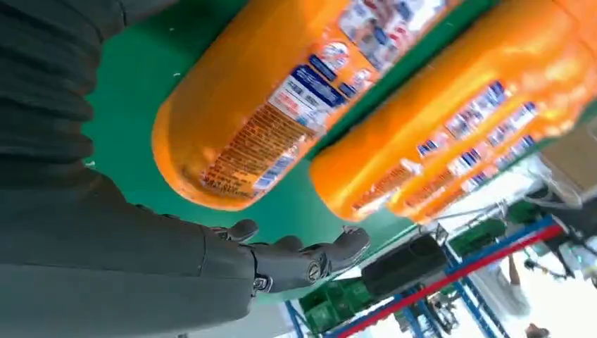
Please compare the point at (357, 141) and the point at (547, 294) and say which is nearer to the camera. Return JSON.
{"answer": "point at (357, 141)"}
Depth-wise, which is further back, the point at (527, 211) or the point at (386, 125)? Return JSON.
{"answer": "point at (527, 211)"}
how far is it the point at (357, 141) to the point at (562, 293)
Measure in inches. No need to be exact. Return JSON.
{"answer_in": 177}
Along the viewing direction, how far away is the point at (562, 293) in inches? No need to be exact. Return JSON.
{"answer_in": 133}
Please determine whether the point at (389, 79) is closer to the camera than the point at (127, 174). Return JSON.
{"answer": false}
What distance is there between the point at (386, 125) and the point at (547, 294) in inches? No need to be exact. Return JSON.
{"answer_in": 172}
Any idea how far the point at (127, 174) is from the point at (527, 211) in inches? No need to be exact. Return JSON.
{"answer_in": 99}
